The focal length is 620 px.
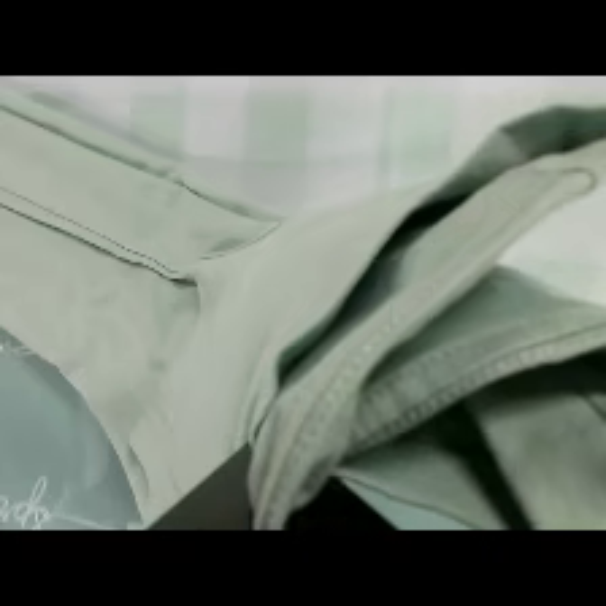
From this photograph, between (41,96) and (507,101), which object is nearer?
(507,101)

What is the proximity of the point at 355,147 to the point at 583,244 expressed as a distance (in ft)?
0.40

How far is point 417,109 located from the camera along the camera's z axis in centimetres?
31.4

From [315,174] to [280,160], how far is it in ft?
0.07

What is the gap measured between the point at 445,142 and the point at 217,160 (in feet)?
0.41

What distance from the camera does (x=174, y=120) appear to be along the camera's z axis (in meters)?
0.36

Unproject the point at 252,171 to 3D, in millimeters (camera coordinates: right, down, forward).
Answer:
(-6, -94, 350)

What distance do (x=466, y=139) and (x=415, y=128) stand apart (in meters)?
0.03

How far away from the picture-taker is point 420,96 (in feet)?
1.03

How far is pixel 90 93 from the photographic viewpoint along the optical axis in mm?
382

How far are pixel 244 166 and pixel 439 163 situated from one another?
0.11m

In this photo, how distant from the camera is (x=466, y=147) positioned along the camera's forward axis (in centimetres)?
30.8

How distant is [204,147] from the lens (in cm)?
35.9

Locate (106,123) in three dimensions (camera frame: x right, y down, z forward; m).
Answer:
(-0.096, -0.132, 0.381)

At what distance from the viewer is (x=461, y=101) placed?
0.31 metres

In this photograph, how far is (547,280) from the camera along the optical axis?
0.30 meters

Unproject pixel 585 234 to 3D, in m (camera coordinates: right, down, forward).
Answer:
(0.153, -0.050, 0.295)

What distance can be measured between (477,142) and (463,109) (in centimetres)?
1.7

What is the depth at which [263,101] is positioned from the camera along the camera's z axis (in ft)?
1.12
